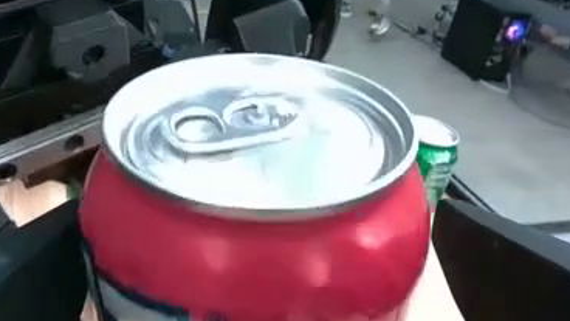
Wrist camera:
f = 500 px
<question>Estimate the camera's range to point (287, 0).
1) 6.2 inches 2) 9.1 inches 3) 2.8 inches 4) 4.2 inches</question>
<answer>1)</answer>
<question>Based on this photo, what's the distance between point (290, 98) and point (439, 107)?
1) 196.8 inches 2) 118.4 inches 3) 71.2 inches 4) 42.8 inches</question>
<answer>2)</answer>
<question>camera to point (375, 207) longer than camera to point (439, 107)?
1) No 2) Yes</question>
<answer>1)</answer>
<question>How far is point (397, 279) away from point (401, 19)?
1) 290.4 inches 2) 175.0 inches 3) 799.9 inches 4) 482.0 inches</question>
<answer>2)</answer>
<question>For the log: distance between point (375, 207) and point (107, 115)?
1) 1.8 inches 2) 0.9 inches 3) 1.3 inches 4) 0.6 inches</question>
<answer>1)</answer>
<question>Which sits further from the lens, point (401, 19) or point (290, 98)?
1) point (401, 19) 2) point (290, 98)</question>
<answer>1)</answer>
<question>What's the camera depth reading for point (397, 279)?
1) 3.1 inches 2) 1.6 inches</question>
<answer>1)</answer>
